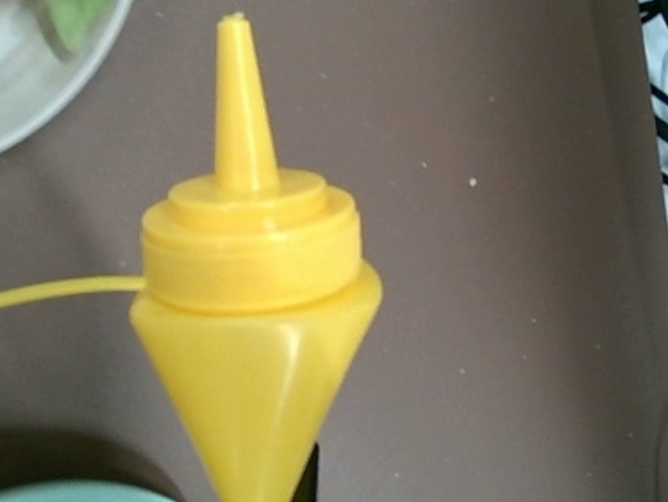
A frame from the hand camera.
[request] Camera distance of the spot at pixel column 538, row 309?
[reply] About 439 millimeters
[request] What's the camera depth reading for the spot at pixel column 2, row 45?
[reply] About 243 millimeters
[request] what depth is the spot at pixel column 340, row 129 at
[reply] About 336 millimeters
